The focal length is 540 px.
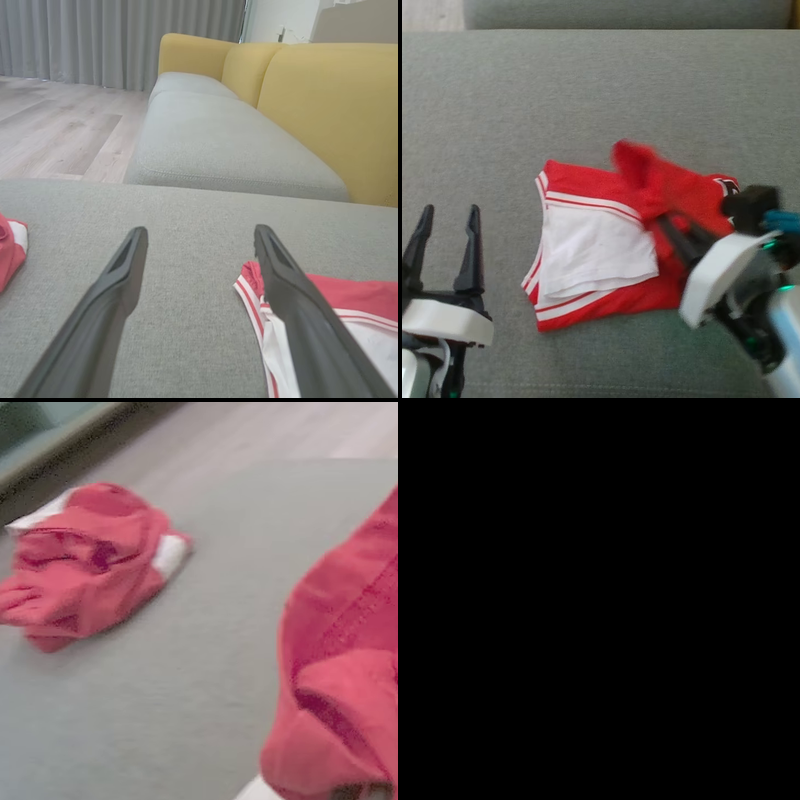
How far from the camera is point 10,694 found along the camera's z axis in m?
0.471

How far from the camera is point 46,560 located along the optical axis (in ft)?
1.638

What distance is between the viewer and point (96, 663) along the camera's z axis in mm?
430

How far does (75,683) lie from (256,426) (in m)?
1.660

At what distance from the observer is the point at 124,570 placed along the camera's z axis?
0.449 meters

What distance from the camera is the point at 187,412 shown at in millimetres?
2435

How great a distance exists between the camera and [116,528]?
0.476 m

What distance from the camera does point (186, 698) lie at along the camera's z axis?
34.0 cm

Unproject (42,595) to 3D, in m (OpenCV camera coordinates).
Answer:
(-0.109, -0.001, 0.466)

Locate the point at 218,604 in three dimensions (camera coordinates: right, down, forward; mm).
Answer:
(14, 2, 403)

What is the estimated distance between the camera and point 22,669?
0.492m

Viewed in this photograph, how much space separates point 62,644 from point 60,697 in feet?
0.220

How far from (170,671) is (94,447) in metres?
2.374

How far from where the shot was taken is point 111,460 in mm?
2362

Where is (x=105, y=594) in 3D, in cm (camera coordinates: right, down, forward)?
(-6.4, -0.3, 44.5)
